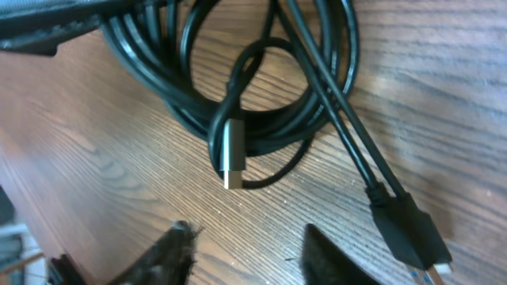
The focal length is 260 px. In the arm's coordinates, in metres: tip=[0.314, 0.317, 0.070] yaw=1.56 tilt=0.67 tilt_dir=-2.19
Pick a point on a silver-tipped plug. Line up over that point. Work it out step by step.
Silver-tipped plug: at (233, 145)
Where the gripper would land: (320, 191)
Gap right in the image ~ -0.012 m
Gap up in the image ~ 0.032 m
Image right, in the arm's axes = (cos(yaw), sin(yaw)) = (cos(1.56), sin(1.56)) = (0.011, 1.000)
Image up, in the arm's axes = (-sin(yaw), cos(yaw)) = (-1.000, 0.011)
Move = gap right * image right + gap up * image up = -0.012 * (0.011, 1.000) + 0.032 * (-1.000, 0.011) = (-0.032, -0.012) m
Target = tip + move = (0.314, 0.317) + (-0.032, -0.012) = (0.282, 0.305) m
Length of the move = sqrt((-0.032)**2 + (-0.012)**2) = 0.034 m
Lined up already (within 0.02 m)? 0.034 >= 0.02, so no
